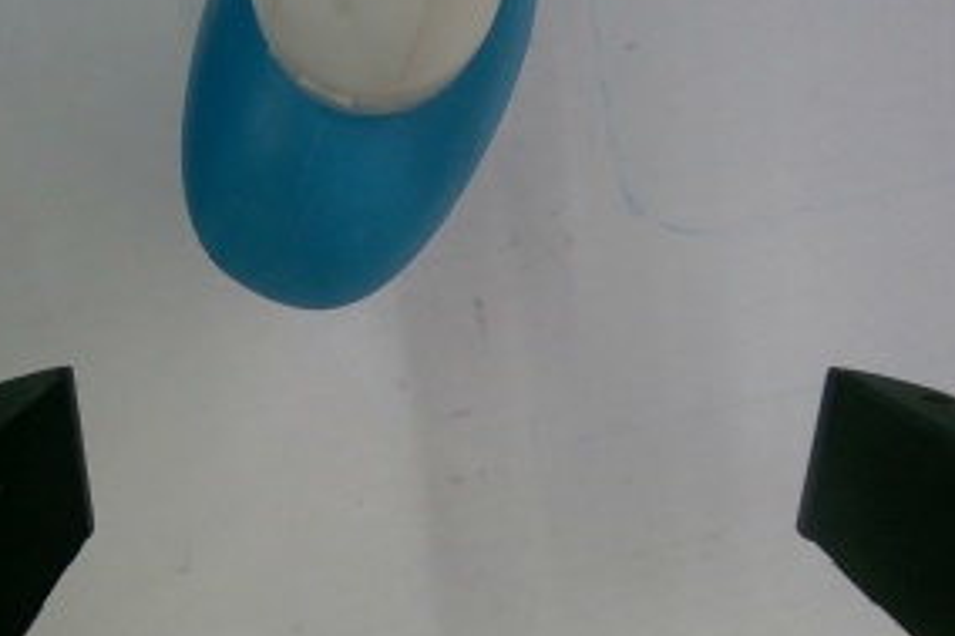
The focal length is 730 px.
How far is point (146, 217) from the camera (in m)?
0.275
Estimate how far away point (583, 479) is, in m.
0.299
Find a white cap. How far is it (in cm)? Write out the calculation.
Position in the image: (374, 11)
Opposite edges: (263, 30), (489, 30)
Apparent span = 489 − 263 = 226 px
Real span ≈ 2.7 cm
Depth = focal length × real span ÷ apparent span = 730 × 2.7 ÷ 226 = 8.7 cm
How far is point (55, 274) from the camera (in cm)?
27.7
